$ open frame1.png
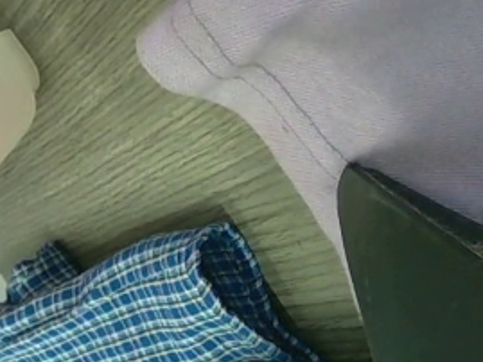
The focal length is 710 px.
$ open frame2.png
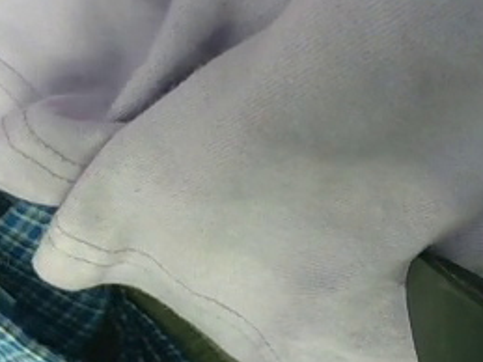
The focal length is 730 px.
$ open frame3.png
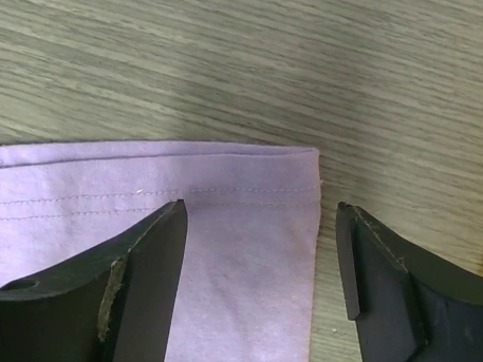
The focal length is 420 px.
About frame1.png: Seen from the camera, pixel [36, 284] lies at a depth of 25.7cm.
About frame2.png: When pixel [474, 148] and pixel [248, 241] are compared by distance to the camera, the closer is pixel [474, 148].
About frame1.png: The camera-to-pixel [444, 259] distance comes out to 10.6cm.
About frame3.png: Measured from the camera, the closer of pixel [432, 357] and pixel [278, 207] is pixel [432, 357].
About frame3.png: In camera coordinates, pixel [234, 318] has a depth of 16.8cm.
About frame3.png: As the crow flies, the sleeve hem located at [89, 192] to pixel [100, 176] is 0.8cm.
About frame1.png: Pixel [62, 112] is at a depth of 21.9cm.
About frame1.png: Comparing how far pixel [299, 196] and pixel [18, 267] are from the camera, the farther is pixel [18, 267].
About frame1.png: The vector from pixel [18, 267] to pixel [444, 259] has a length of 18.9cm.
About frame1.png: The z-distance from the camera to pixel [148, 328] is 22.0cm.
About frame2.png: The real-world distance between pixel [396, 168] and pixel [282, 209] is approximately 2.6cm.
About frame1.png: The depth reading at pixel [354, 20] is 11.7cm.
